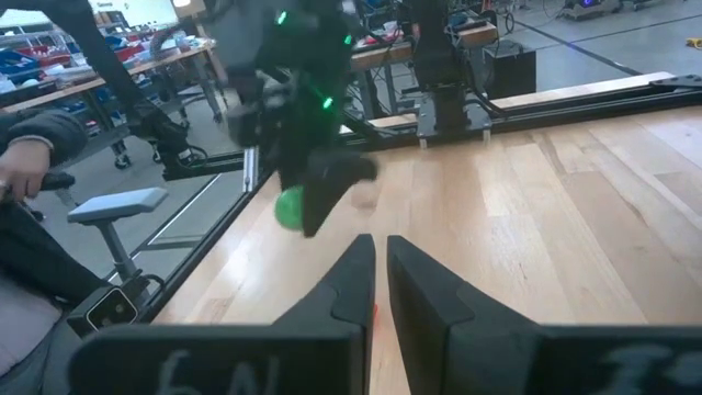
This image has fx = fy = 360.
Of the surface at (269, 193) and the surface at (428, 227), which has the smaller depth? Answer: The surface at (428, 227) is nearer.
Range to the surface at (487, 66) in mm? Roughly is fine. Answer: 2307 mm from the camera.
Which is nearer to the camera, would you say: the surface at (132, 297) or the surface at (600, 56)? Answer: I'd say the surface at (132, 297).
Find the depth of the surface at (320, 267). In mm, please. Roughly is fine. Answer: About 415 mm.
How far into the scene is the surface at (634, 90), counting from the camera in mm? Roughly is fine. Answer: It's about 606 mm away.
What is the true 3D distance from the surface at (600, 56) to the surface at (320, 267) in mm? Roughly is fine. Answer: Just about 4158 mm.
